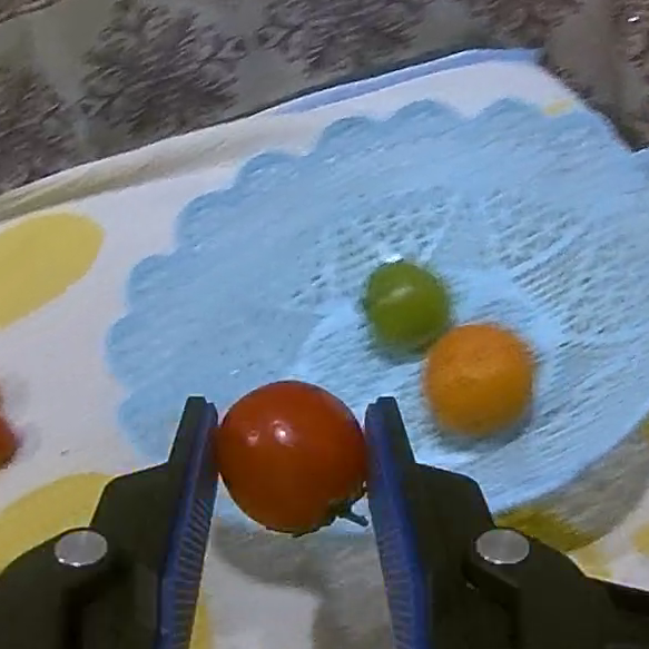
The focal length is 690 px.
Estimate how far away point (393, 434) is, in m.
0.107
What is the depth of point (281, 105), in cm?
56.9
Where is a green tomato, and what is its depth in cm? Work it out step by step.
Pixel: (406, 305)
Edges: (367, 320), (446, 289)
Span in the image = √((446 − 367)² + (320 − 289)²) = 85 px
Physical span ≈ 3.2 cm
Depth = focal length × physical span / span in the image = 690 × 3.2 / 85 = 26.0 cm
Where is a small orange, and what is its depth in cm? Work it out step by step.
Pixel: (474, 371)
Edges: (479, 323), (479, 435)
Span in the image = 435 − 323 = 112 px
Physical span ≈ 3.7 cm
Depth = focal length × physical span / span in the image = 690 × 3.7 / 112 = 22.8 cm
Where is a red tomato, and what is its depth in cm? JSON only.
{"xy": [289, 445], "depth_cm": 11.2}
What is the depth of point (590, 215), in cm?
25.6
